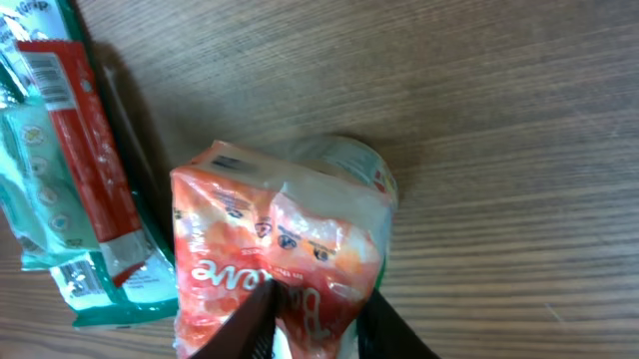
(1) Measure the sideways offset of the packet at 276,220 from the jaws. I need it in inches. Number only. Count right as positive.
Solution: -0.4
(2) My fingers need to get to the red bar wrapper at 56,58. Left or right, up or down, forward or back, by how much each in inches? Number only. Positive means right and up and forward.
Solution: (-5.9, 2.3, 4.9)
